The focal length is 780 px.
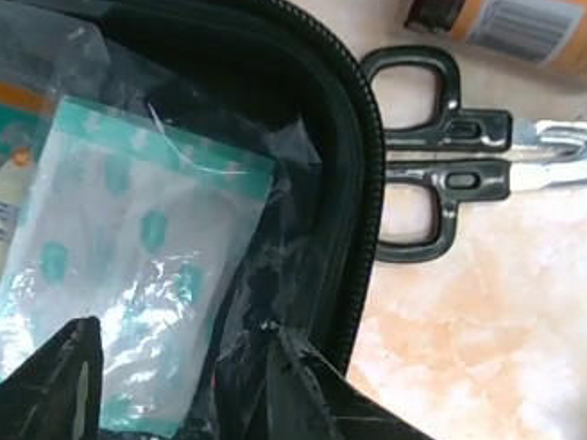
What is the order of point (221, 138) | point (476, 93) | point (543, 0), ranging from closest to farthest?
point (543, 0), point (221, 138), point (476, 93)

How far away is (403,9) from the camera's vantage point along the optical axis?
21.8 centimetres

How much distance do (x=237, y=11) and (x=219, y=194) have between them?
7.7 centimetres

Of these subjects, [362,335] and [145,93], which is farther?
[362,335]

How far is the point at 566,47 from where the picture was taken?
203 millimetres

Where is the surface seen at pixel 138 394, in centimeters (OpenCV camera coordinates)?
(-4.6, 5.2, 22.3)

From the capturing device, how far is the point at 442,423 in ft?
0.827

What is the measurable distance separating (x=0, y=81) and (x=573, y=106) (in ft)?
0.549

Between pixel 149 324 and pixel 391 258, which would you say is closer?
pixel 149 324

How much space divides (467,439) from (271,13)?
16.0cm

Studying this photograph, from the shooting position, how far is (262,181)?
22.3 centimetres

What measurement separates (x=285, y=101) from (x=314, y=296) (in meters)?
0.069

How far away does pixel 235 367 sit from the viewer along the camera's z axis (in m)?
0.233

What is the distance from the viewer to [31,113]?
0.721 feet

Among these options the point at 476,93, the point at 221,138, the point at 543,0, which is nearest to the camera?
the point at 543,0

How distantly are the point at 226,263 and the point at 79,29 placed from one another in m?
0.078

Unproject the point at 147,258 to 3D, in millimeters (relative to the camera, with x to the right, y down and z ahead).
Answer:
(-42, 11, 218)

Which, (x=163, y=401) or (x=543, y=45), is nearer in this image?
(x=543, y=45)

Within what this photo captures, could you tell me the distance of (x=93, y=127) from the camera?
210 mm

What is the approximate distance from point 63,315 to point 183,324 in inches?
1.37

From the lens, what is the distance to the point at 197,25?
15.8 cm

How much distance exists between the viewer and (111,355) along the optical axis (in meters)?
0.219

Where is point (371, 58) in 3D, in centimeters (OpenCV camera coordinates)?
(2.2, -4.8, 23.6)
